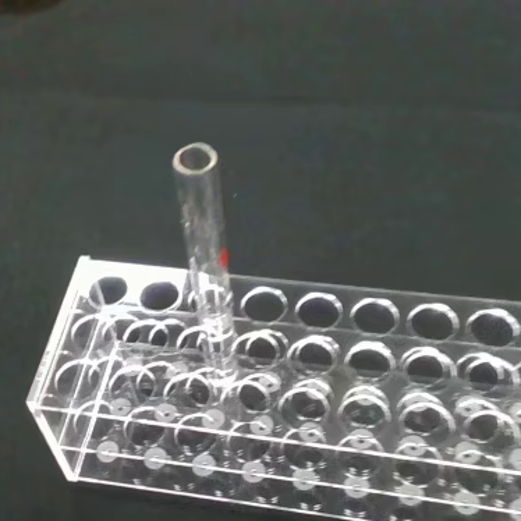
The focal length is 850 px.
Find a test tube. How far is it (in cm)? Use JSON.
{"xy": [195, 163], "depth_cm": 32.1}
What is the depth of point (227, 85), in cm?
57.0
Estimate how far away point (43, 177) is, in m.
0.53
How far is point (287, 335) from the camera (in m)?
0.38
